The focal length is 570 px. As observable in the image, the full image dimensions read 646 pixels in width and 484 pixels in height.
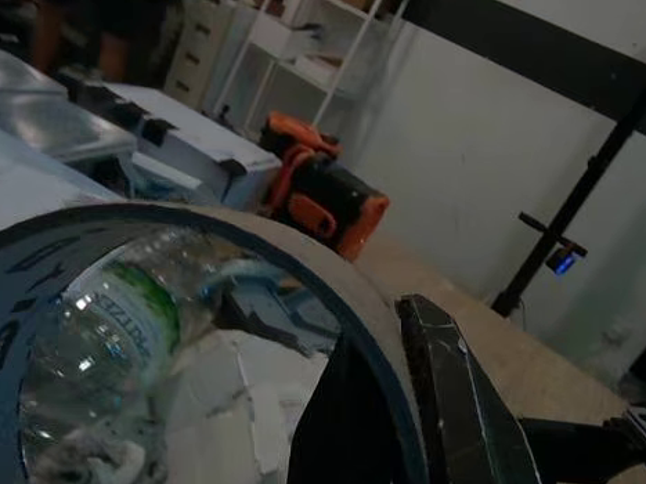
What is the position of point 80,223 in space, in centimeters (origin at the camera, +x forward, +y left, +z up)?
(7.4, 3.1, 0.2)

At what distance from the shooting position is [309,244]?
8.2 cm

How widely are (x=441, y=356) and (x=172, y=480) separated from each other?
0.182 m

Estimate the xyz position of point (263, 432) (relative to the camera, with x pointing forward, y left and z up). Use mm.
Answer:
(250, 26, -83)

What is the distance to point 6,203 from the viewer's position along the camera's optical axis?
269 mm

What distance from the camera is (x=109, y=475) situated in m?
0.210

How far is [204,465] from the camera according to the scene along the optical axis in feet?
0.748

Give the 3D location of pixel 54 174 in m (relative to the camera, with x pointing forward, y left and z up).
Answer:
(0.309, 0.142, 0.036)

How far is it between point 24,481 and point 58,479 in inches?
4.03

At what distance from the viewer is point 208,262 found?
36.6 cm

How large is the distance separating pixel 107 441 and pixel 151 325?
5.7 centimetres

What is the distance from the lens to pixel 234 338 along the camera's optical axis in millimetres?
313

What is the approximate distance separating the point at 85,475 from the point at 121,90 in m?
0.405

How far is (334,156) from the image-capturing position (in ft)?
1.914

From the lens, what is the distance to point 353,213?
18.98 inches

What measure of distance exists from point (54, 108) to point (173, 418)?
0.945ft

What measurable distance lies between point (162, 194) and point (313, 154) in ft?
0.478

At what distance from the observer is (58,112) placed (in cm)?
42.7
